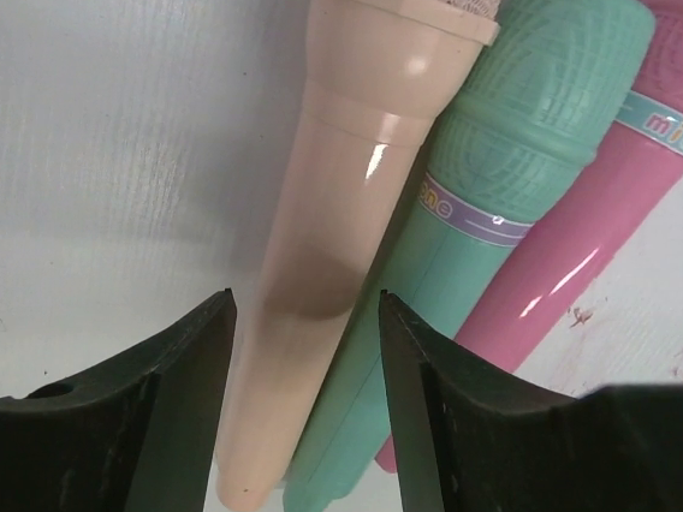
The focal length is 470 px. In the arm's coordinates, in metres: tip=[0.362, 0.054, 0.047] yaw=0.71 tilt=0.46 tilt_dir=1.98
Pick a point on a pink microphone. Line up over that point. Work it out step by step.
Pink microphone: at (655, 140)
Going straight down, the gripper lands at: (306, 304)
Error right in the image ≈ 0.102 m
Error up in the image ≈ 0.050 m
Image right, in the arm's axes = (cos(yaw), sin(yaw)) = (cos(0.71), sin(0.71)) = (0.758, 0.652)
Image up, in the arm's axes = (-sin(yaw), cos(yaw)) = (-0.652, 0.758)
Move = error right × image right + error up × image up = 0.102 × (0.758, 0.652) + 0.050 × (-0.652, 0.758) = (0.045, 0.104) m
New position = tip + move = (0.362, 0.054) + (0.045, 0.104) = (0.407, 0.158) m
Distance to move = √(0.045² + 0.104²) = 0.113 m
Already lined up (within 0.02 m)? 0.113 ≥ 0.02, so no
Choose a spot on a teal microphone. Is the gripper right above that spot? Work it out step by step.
Teal microphone: at (530, 115)
Going straight down, the gripper lands at: (306, 304)
Error right in the image ≈ 0.059 m
Error up in the image ≈ 0.058 m
Image right, in the arm's axes = (cos(yaw), sin(yaw)) = (cos(0.71), sin(0.71)) = (0.758, 0.652)
Image up, in the arm's axes = (-sin(yaw), cos(yaw)) = (-0.652, 0.758)
Move = error right × image right + error up × image up = 0.059 × (0.758, 0.652) + 0.058 × (-0.652, 0.758) = (0.007, 0.082) m
New position = tip + move = (0.362, 0.054) + (0.007, 0.082) = (0.369, 0.136) m
Distance to move = √(0.007² + 0.082²) = 0.082 m
Lined up (within 0.02 m)? 0.082 ≥ 0.02, so no
